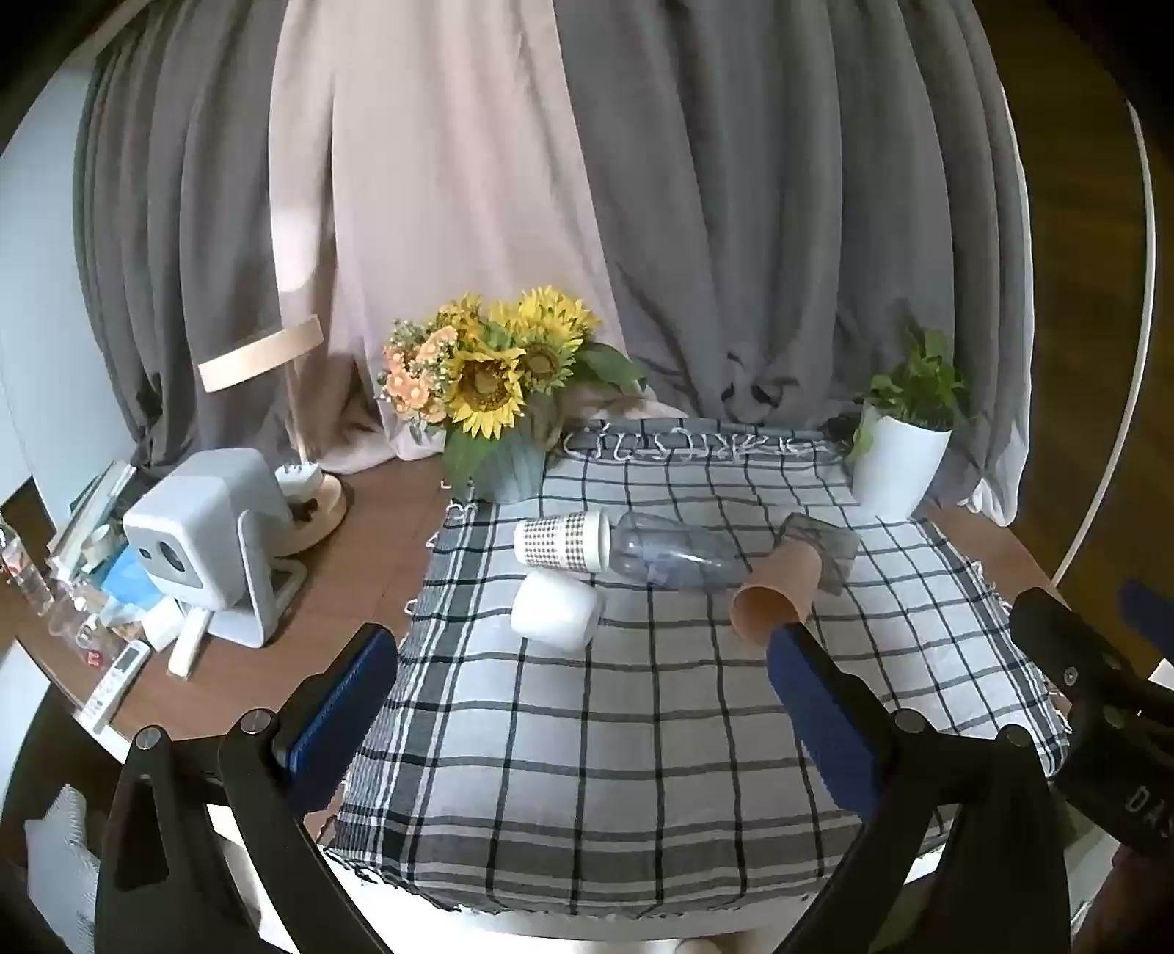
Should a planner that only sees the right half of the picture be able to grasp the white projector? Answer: No.
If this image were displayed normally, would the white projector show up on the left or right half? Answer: Left.
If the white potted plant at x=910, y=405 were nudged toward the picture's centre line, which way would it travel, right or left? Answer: Left.
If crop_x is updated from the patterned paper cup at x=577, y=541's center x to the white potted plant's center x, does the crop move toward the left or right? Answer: Right.
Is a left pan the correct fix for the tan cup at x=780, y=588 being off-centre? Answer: No.
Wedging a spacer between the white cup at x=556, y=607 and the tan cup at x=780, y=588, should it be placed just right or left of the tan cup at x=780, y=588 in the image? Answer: Left.
